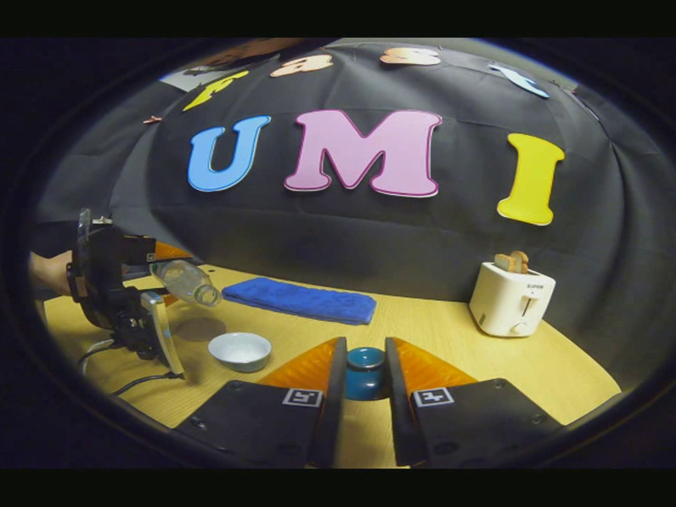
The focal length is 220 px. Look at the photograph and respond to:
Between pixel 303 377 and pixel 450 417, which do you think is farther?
pixel 303 377

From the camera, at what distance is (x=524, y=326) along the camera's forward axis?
0.935ft

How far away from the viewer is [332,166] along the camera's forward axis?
0.489 metres

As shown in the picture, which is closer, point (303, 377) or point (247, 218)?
point (303, 377)

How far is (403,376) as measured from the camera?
8.3 cm

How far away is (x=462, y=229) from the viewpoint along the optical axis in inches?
18.16

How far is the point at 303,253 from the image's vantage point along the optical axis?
1.935 ft

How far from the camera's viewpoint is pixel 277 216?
1.871ft

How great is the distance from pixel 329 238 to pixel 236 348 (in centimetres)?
38.4

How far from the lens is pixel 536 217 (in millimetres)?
374

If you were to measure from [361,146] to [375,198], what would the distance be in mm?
156

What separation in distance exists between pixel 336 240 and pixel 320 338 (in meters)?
0.298

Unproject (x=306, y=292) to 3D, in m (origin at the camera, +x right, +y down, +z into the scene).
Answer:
(-0.078, 0.106, 0.512)

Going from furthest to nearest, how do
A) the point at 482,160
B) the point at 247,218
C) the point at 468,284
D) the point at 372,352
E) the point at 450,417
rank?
the point at 247,218
the point at 468,284
the point at 482,160
the point at 372,352
the point at 450,417

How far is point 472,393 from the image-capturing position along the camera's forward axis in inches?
1.98

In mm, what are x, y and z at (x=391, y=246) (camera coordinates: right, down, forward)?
(133, -20, 522)

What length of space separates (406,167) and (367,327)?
1.345ft

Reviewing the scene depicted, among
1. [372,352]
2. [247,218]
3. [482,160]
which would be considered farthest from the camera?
[247,218]

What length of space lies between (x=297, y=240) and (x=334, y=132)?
348 millimetres

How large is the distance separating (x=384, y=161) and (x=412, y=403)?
514mm

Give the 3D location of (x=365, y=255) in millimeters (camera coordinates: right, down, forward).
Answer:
(69, 7, 548)

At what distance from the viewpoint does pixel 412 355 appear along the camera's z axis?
0.106m

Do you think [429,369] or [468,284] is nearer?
[429,369]
